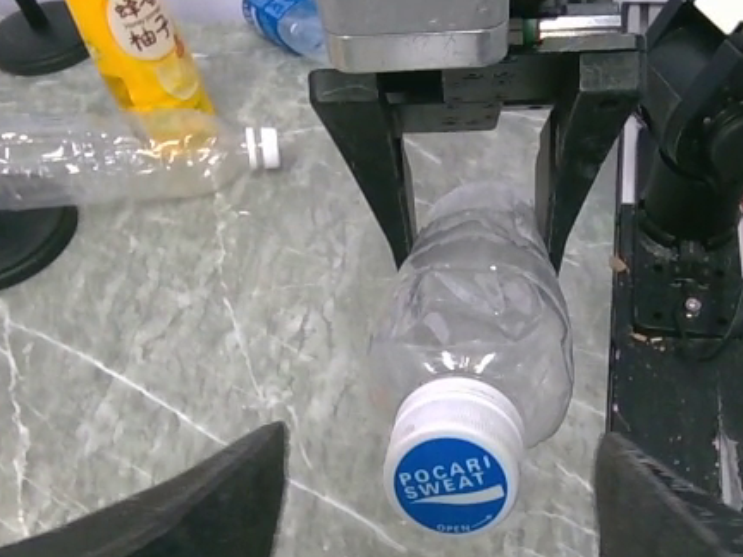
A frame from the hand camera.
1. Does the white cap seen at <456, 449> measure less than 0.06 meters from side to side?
Yes
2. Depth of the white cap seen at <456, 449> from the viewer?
0.138 meters
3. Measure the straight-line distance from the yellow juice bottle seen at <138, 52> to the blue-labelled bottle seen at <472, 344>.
0.443 meters
